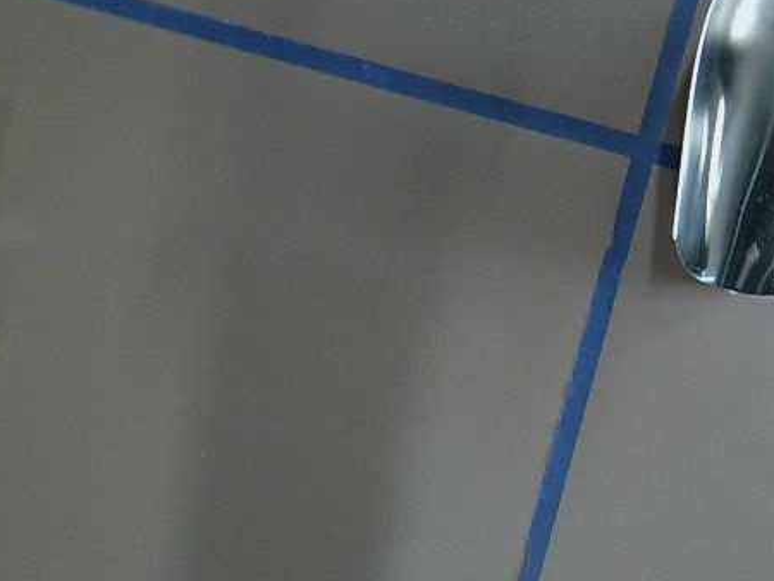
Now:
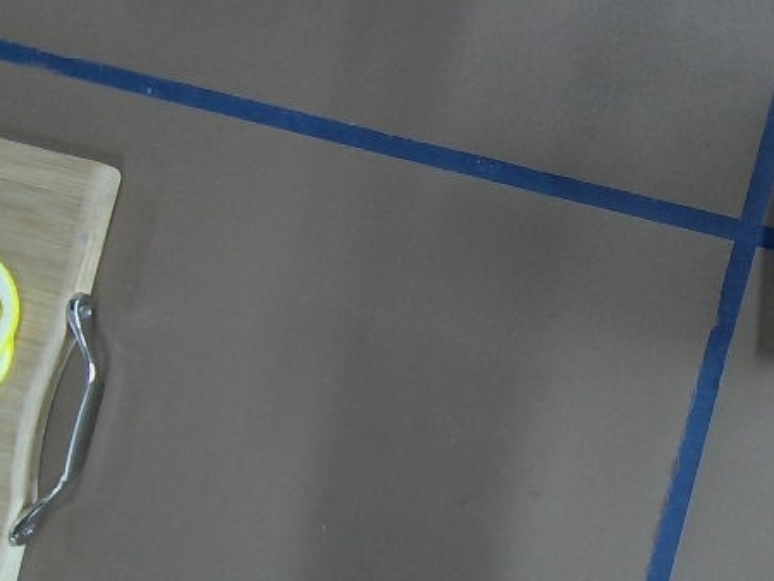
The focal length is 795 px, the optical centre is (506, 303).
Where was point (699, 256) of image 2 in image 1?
[595, 173]
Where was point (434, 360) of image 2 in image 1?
[318, 279]
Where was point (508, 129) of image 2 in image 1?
[397, 33]
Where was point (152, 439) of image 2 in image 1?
[11, 362]
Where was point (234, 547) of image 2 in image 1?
[105, 475]
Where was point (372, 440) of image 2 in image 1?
[252, 363]
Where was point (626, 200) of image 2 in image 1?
[521, 113]
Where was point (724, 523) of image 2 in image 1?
[615, 445]
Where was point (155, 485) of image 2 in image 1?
[16, 411]
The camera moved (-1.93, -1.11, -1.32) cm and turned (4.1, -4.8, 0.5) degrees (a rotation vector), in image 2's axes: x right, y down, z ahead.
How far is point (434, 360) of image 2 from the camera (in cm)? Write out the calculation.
In image 1: (318, 279)
Lens distortion: small
Corrected for the turn = (318, 279) rotated by (-4.1, 4.8, -0.5) degrees = (387, 337)
Disparity in x = 387 - 434 = -47 px
Pixels from centre = 387 - 506 = -119 px
Depth = (focal length · move right - pixels from centre · move ahead) / disparity = (795 · (-1.93) - (-119) · (-1.32)) / (-47) = (-1534.35 - 157.08) / (-47) = -1691.43 / (-47) = 36.0 cm
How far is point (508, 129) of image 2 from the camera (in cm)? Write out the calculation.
In image 1: (397, 33)
Lens distortion: small
Corrected for the turn = (397, 33) rotated by (-4.1, 4.8, -0.5) degrees = (464, 98)
Disparity in x = 464 - 508 = -44 px
Pixels from centre = 464 - 506 = -42 px
Depth = (focal length · move right - pixels from centre · move ahead) / disparity = (795 · (-1.93) - (-42) · (-1.32)) / (-44) = (-1534.35 - 55.44) / (-44) = -1589.79 / (-44) = 36.1 cm
